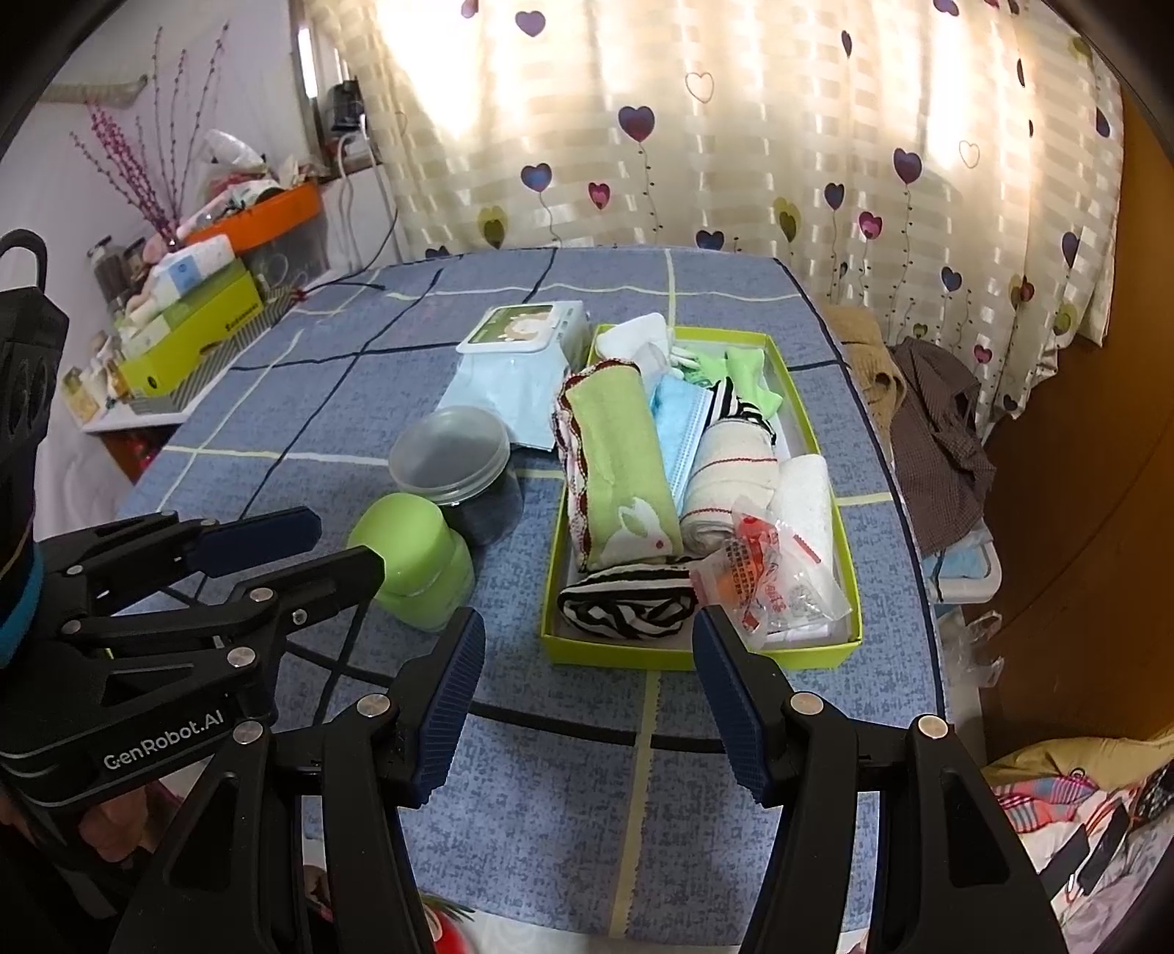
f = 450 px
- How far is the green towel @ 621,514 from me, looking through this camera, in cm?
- Along the camera's viewing axis, the green towel @ 621,514 is 21.8 centimeters out.
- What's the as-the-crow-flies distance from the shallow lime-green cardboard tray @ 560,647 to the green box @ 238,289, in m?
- The distance of the shallow lime-green cardboard tray @ 560,647 from the green box @ 238,289 is about 0.831 meters.
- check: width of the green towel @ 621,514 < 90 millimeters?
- Yes.
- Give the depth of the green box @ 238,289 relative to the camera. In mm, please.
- The camera sees the green box @ 238,289 at a depth of 562 millimeters.
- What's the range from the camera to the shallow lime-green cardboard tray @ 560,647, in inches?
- The shallow lime-green cardboard tray @ 560,647 appears at a camera distance of 7.8 inches.
